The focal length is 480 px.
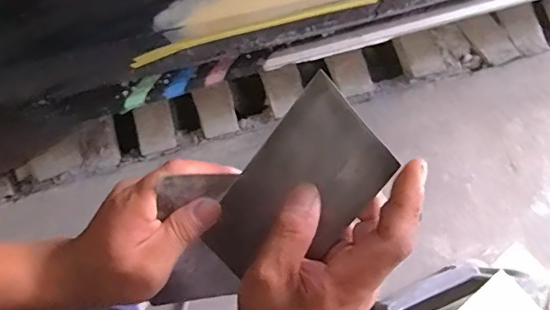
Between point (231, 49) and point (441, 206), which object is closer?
point (231, 49)

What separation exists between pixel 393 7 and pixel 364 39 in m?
0.134

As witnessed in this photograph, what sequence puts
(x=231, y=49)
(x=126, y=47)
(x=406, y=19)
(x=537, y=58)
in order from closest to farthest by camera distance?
(x=126, y=47), (x=231, y=49), (x=406, y=19), (x=537, y=58)

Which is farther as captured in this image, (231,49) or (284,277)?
(231,49)

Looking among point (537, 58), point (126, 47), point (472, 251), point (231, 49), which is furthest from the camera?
point (537, 58)

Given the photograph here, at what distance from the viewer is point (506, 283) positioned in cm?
79.1

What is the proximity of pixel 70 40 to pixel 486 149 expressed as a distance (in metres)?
1.145

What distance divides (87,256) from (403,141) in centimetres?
121.4

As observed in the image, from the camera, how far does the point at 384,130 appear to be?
4.642ft

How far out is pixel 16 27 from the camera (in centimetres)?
80.1

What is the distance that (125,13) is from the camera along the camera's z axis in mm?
850

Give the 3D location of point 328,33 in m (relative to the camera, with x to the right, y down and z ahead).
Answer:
(0.130, -0.292, 1.164)

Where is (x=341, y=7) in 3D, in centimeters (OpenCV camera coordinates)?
(13.8, -30.6, 100.7)

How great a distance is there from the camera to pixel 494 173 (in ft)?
4.543

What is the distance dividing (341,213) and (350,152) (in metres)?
0.037

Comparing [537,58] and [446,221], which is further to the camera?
[537,58]

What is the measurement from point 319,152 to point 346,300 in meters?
0.088

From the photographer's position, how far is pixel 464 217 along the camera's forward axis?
135.7 centimetres

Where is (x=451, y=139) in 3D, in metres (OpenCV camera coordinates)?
(0.519, -0.045, 1.422)

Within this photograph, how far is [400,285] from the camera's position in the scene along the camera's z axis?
1.348 meters

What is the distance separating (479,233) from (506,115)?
0.380 metres

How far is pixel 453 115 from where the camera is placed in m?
1.448

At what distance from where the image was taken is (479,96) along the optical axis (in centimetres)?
147.7
